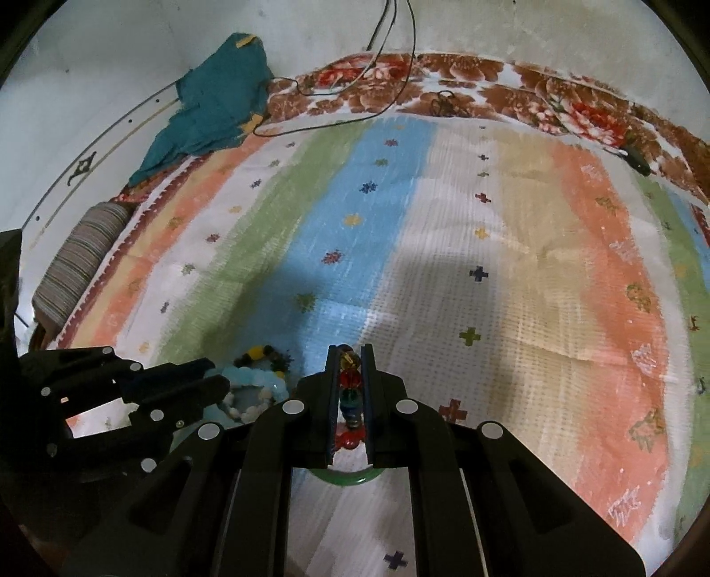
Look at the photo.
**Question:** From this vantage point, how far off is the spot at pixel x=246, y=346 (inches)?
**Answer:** 9.2 inches

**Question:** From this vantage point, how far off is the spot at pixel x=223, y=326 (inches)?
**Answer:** 9.9 inches

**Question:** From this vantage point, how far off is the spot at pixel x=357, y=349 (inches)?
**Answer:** 8.2 inches

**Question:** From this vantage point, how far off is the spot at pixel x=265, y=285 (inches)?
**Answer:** 10.6 inches

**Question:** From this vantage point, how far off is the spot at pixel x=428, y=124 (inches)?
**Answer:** 15.8 inches

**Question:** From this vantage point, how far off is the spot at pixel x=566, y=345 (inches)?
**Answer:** 6.5 inches

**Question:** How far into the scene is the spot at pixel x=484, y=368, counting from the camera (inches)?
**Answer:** 6.9 inches

